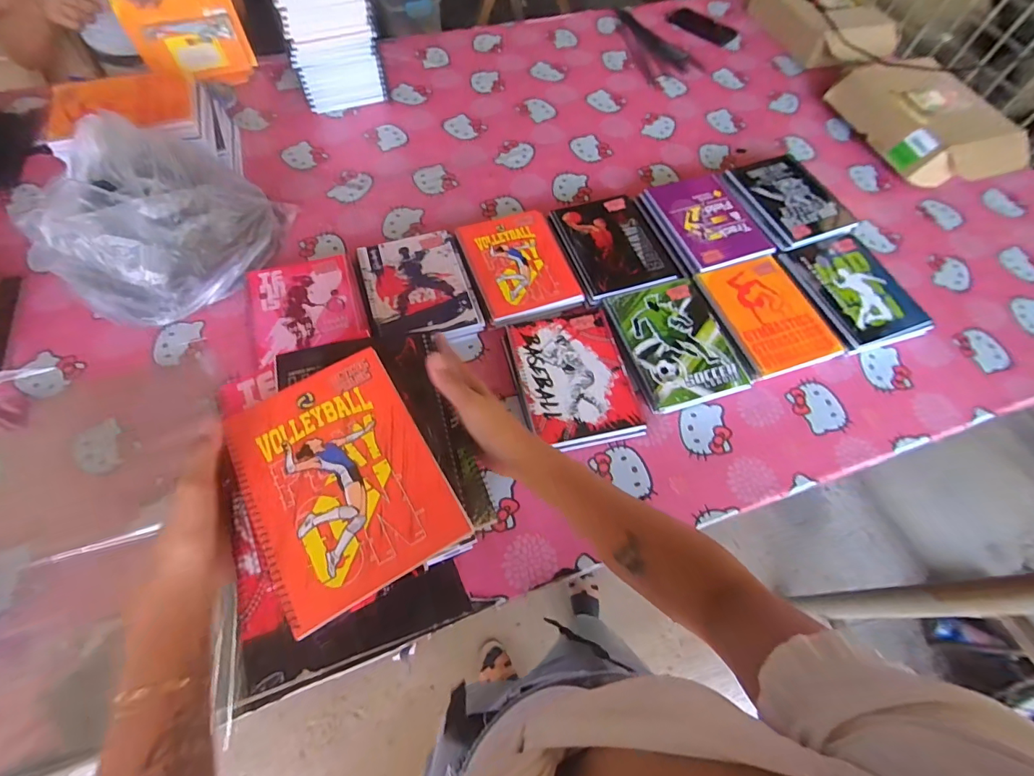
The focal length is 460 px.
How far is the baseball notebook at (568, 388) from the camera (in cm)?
64.4
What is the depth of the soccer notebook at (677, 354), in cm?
68.0
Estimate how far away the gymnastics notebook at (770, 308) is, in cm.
71.1
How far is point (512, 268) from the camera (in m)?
0.732
